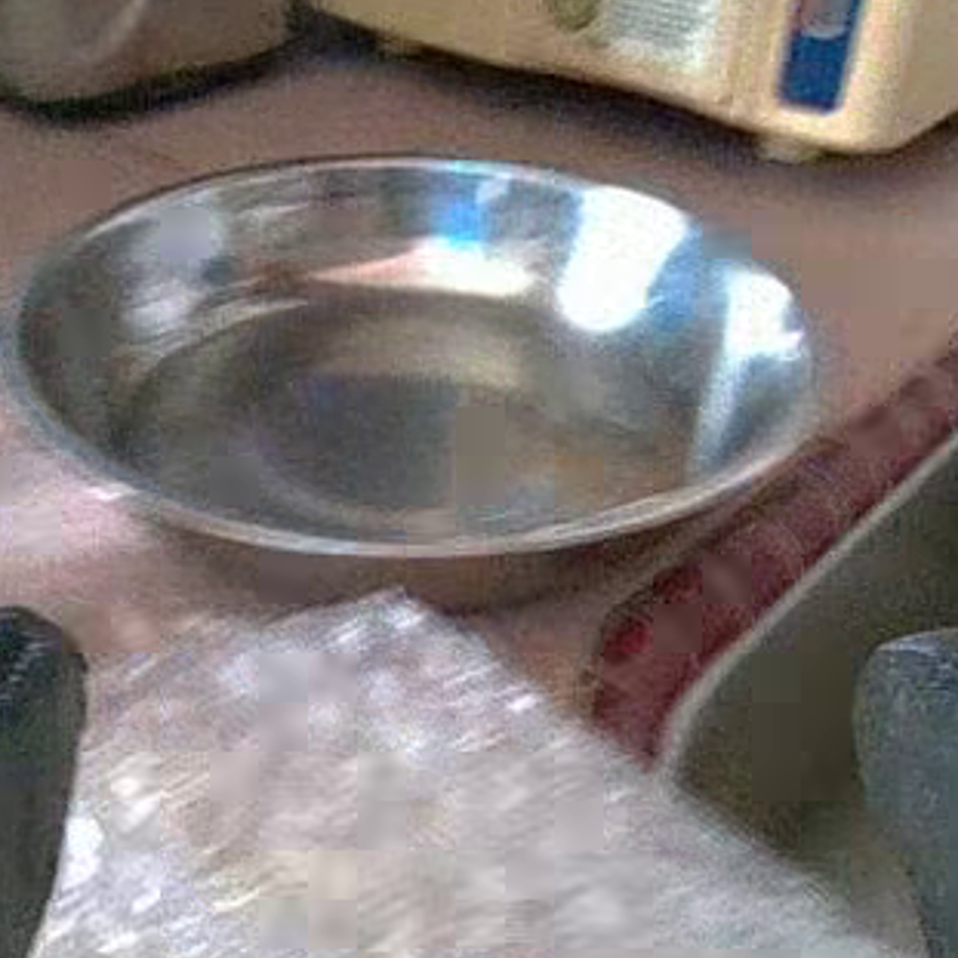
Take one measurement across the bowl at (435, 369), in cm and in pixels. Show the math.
Physical size ~ 15.2 cm
Edge pixels: (22, 289), (799, 440)
Size in pixels = sqrt((799 - 22)**2 + (440 - 289)**2) = 792 px
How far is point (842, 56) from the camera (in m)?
0.318
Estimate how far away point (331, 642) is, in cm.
15.5
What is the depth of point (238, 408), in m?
0.269
